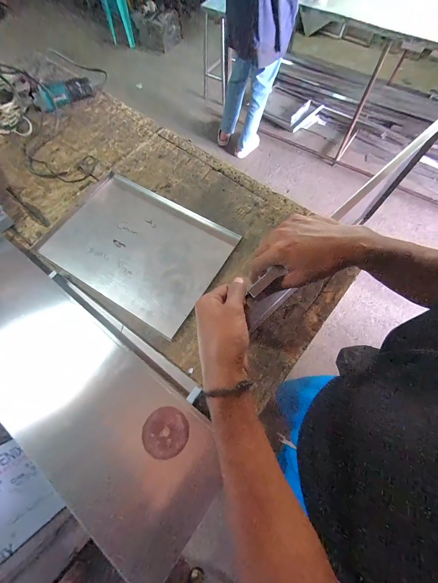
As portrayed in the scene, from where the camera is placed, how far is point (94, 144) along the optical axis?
88.6 centimetres

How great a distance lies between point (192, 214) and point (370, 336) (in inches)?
49.76

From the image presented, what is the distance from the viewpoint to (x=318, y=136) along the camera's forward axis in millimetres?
1993

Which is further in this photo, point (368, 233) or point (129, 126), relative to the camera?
point (129, 126)

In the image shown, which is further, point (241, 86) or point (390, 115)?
point (390, 115)

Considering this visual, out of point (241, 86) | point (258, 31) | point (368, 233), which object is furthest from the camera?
point (241, 86)

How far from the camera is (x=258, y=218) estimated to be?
74.5 cm

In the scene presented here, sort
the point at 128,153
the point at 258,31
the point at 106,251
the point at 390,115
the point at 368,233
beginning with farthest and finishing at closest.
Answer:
the point at 390,115 → the point at 258,31 → the point at 128,153 → the point at 106,251 → the point at 368,233

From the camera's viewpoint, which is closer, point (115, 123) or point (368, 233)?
point (368, 233)

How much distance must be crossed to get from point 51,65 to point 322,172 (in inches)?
68.13

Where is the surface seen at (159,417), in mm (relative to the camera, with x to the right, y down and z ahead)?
(-122, 260, 503)

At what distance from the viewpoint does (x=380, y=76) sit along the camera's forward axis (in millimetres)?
1970

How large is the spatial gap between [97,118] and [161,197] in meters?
0.505

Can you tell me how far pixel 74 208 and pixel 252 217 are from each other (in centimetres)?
56.1

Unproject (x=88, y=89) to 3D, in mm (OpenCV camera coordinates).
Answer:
(-514, -796, 962)

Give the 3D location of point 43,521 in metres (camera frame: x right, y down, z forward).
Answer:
(-0.678, 0.886, 0.944)

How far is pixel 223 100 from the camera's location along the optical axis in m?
2.154

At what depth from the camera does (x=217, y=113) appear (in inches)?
86.71

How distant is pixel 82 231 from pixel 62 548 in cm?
117.5

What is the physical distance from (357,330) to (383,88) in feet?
6.735

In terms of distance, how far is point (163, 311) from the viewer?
2.086 ft

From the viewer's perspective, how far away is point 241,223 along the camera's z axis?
0.749 metres

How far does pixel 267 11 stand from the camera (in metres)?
1.205
